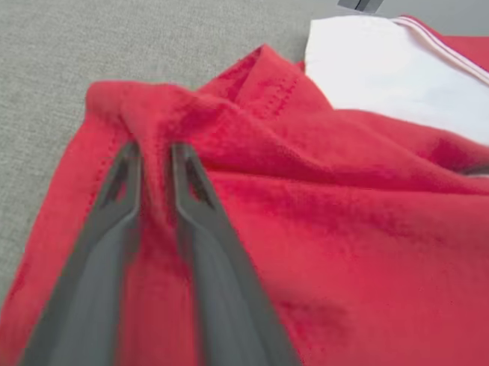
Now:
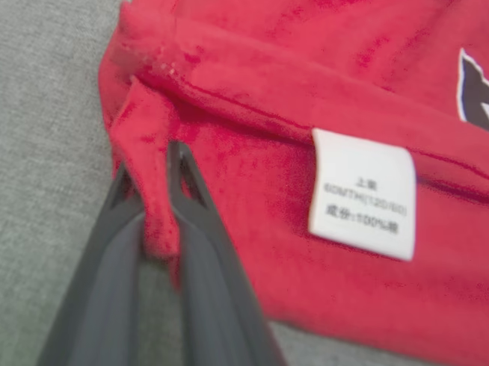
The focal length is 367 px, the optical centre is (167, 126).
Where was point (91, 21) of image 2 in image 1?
[4, 87]
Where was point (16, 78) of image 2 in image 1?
out of view
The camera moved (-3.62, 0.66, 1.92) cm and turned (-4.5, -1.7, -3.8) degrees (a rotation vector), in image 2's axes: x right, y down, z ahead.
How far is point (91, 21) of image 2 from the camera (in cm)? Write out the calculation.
Same point in image 1: (4, 87)
Lens distortion: small
Without the rotation = (4, 87) rotated by (4.5, 1.7, 3.8) degrees = (19, 48)
Disparity in x = 19 - 91 = -72 px
Pixels from centre = 19 - 167 = -148 px
Depth = (focal length * move right - pixels from centre * move ahead) / disparity = (367 * (-3.62) - (-148) * 1.92) / (-72) = (-1328.54 - (-284.16)) / (-72) = -1044.38 / (-72) = 14.5 cm
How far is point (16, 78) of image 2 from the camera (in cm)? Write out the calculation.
Same point in image 1: out of view, so can't triangulate
Depth by eye ~ 11.8 cm
